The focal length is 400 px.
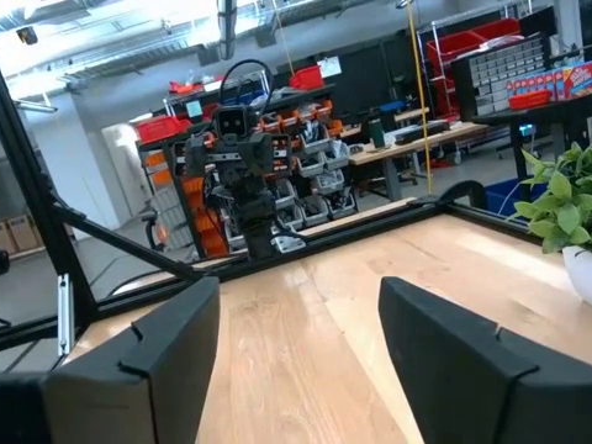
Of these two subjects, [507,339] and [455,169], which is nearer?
[507,339]

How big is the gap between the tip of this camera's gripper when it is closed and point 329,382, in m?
0.330

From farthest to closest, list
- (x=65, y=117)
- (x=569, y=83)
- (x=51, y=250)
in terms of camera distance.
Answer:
(x=65, y=117) > (x=569, y=83) > (x=51, y=250)

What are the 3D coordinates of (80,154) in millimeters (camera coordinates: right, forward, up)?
(-2827, 4991, 883)

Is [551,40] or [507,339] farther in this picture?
[551,40]

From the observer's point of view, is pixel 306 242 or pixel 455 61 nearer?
pixel 306 242

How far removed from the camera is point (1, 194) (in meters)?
4.684

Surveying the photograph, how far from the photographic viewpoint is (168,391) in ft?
0.212

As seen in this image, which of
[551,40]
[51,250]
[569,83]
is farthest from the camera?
[551,40]

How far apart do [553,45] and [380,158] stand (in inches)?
48.24

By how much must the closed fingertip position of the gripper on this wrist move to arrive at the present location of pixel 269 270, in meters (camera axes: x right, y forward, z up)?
(-0.053, 0.663, -0.075)

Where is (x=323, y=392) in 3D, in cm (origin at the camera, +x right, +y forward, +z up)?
(2.6, 39.3, -16.7)

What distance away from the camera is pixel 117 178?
515.5 centimetres

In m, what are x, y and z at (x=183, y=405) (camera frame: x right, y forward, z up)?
(-0.021, 0.072, -0.034)

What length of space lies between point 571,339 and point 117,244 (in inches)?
26.88

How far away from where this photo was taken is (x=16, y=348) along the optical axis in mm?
735

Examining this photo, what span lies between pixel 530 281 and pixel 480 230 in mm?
198

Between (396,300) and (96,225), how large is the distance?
737 millimetres

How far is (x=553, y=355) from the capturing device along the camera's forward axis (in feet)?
0.217

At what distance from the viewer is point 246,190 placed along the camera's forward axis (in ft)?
2.440

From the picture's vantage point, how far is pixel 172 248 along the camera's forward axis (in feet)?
10.204

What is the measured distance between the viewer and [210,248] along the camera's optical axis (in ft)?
9.594

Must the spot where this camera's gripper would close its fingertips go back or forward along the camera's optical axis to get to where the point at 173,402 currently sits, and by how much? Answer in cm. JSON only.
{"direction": "back", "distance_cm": 4.3}

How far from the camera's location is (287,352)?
0.477m

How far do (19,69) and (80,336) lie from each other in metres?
5.359

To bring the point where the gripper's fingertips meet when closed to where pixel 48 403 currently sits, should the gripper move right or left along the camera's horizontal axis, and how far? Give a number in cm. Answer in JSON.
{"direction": "left", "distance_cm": 2.3}

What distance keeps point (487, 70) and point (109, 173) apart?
4489mm
